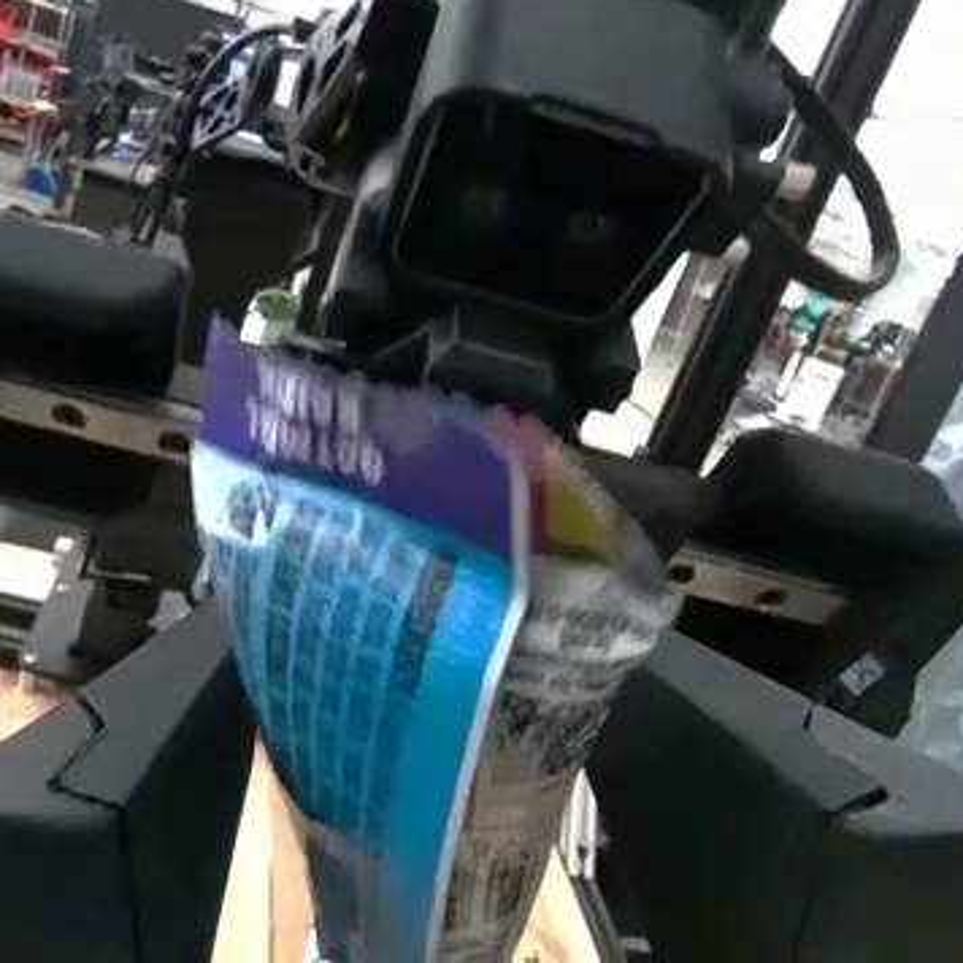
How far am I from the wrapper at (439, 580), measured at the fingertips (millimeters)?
48 mm
